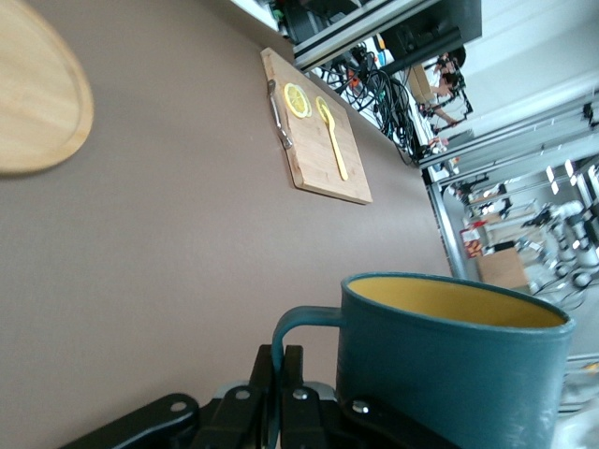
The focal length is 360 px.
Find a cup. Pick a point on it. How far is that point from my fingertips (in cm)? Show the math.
Where the fingertips would meet: pixel (279, 365), depth: about 16.4 cm
Cup: pixel (464, 355), depth: about 10.0 cm
Forward = object depth - fingertip depth = 10.0 - 16.4 = -6.4 cm
Right of the fingertips: about 5.5 cm
Down from the fingertips: about -2.7 cm
Distance = sqrt(forward^2 + right^2 + down^2) = sqrt((-6.4)^2 + 5.5^2 + (-2.7)^2) = 8.9 cm
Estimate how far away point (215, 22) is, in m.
0.489
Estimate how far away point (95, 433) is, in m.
0.097
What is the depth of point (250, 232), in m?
0.418
